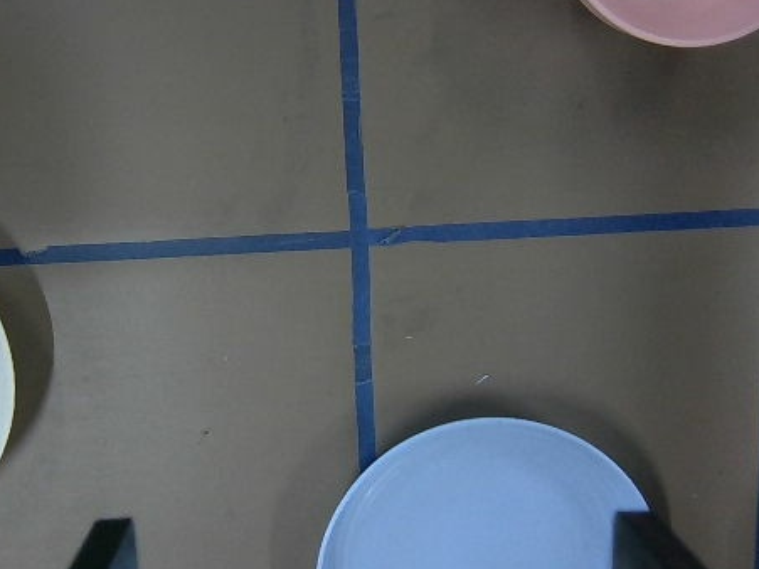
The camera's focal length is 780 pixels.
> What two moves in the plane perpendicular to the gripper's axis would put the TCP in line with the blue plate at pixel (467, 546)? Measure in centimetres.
It's 8.0 centimeters to the right and 15.1 centimeters down in the gripper's frame.
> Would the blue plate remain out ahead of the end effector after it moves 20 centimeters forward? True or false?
true
